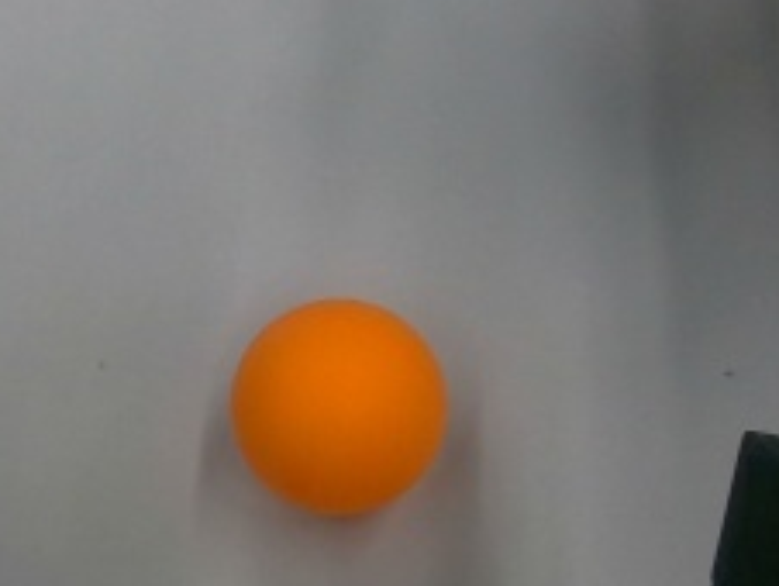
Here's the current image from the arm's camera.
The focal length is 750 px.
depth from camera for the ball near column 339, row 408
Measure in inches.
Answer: 5.0 in
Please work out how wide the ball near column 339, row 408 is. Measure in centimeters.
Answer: 3.9 cm
